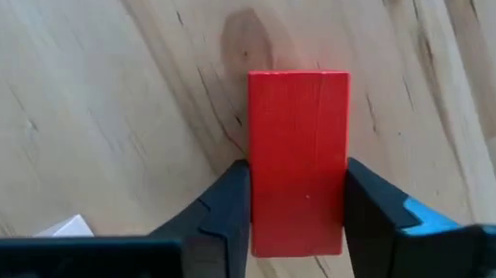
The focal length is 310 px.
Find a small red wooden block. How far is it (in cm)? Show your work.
Pixel: (298, 99)
Edges: (299, 71), (299, 256)
Apparent span = 256 - 71 = 185 px
Actual span ≈ 5.6 cm
Distance = focal length * actual span / apparent span = 310 * 5.6 / 185 = 9.4 cm
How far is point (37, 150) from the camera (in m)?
0.106
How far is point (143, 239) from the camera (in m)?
0.036
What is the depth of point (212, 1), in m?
0.096
